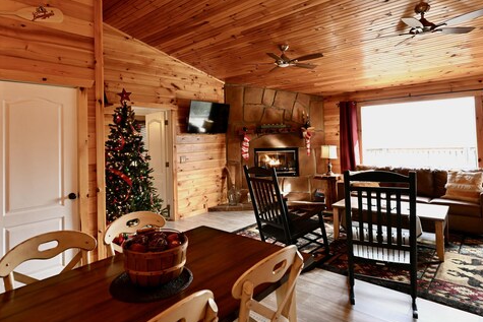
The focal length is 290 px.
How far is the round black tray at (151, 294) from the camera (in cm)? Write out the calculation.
Edge pixels: (109, 288), (191, 282)
Actual size ≈ 36.6 cm
Size in the image = √((191 − 109)² + (288 − 282)²) = 82 px
Distance from the camera = focal length × actual size ÷ size in the image = 290 × 36.6 ÷ 82 = 129.4 cm
